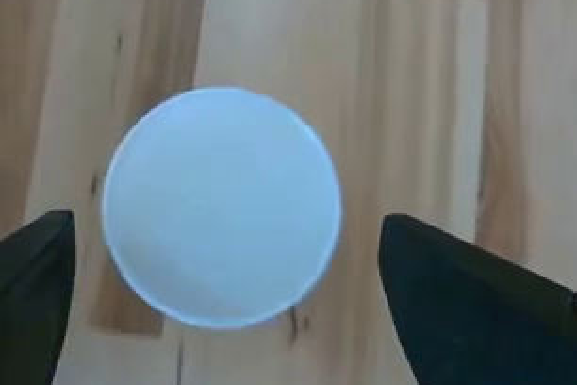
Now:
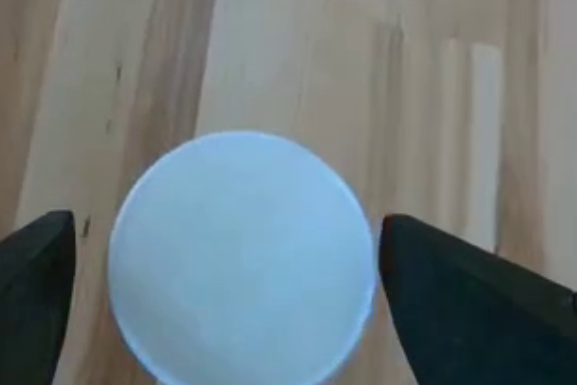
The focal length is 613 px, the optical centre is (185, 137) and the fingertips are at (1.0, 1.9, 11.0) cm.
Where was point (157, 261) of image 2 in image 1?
[146, 207]
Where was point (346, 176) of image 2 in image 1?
[320, 129]
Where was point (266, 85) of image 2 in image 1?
[258, 44]
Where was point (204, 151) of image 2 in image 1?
[189, 107]
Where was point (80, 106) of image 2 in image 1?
[84, 73]
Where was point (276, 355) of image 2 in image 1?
[253, 287]
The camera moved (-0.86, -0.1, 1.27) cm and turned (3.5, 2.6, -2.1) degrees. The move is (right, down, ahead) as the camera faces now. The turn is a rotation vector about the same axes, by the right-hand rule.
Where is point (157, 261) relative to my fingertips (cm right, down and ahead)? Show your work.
Match in image 1: (146, 207)
Lens distortion: small
With the camera's turn undone = (146, 207) rotated by (-3.5, -2.6, 2.1) degrees = (114, 244)
Shift in x = 114 − 157 = -43 px
Pixels from centre = 114 − 185 = -71 px
Depth = (focal length × move right − pixels from centre × move ahead) ÷ shift = (613 × (-0.86) − (-71) × 1.27) ÷ (-43) = (-527.18 − (-90.17)) ÷ (-43) = -437.01 ÷ (-43) = 10.2 cm
Right of the camera = (x − centre x) × depth ÷ focal length = (157 − 185) × 10.2 ÷ 613 = -0.5 cm
Down from the camera = (y − centre y) × depth ÷ focal length = (261 − 137) × 10.2 ÷ 613 = 2.1 cm
Offset = (right, down, depth) − fingertips = (-0.5, 2.1, 10.2) − (1.0, 1.9, 11.0) = (-1.5, 0.2, -0.8) cm
Between the fingers? yes
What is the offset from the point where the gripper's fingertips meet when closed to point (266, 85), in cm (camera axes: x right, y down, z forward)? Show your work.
Match in image 1: (258, 44)
Lens distortion: small
With the camera's turn undone = (258, 44) rotated by (-3.5, -2.6, 2.1) degrees = (232, 85)
Shift in x = 232 − 266 = -34 px
Pixels from centre = 232 − 185 = 47 px
Depth = (focal length × move right − pixels from centre × move ahead) ÷ shift = (613 × (-0.86) − 47 × 1.27) ÷ (-34) = (-527.18 − 59.69) ÷ (-34) = -586.87 ÷ (-34) = 17.3 cm
Right of the camera = (x − centre x) × depth ÷ focal length = (266 − 185) × 17.3 ÷ 613 = 2.3 cm
Down from the camera = (y − centre y) × depth ÷ focal length = (85 − 137) × 17.3 ÷ 613 = -1.5 cm
Offset = (right, down, depth) − fingertips = (2.3, -1.5, 17.3) − (1.0, 1.9, 11.0) = (1.3, -3.4, 6.3) cm
Between the fingers? no
